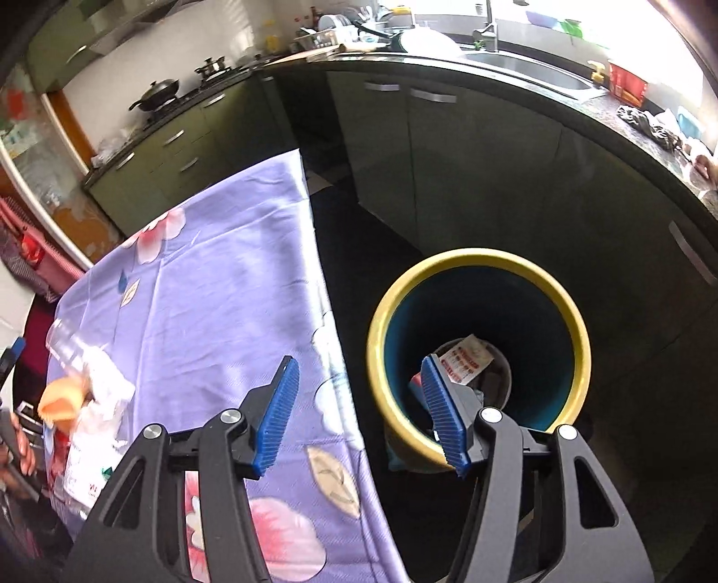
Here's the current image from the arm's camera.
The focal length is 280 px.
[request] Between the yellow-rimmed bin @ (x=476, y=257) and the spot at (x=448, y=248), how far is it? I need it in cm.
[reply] 60.4 cm
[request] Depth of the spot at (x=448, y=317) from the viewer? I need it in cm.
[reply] 34.3 cm
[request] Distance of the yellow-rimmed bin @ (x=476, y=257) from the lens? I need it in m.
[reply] 0.287 m
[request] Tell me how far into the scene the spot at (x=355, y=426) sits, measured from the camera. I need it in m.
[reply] 0.175 m
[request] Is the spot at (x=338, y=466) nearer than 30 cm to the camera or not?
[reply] Yes
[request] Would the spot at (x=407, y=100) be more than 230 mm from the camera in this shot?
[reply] Yes
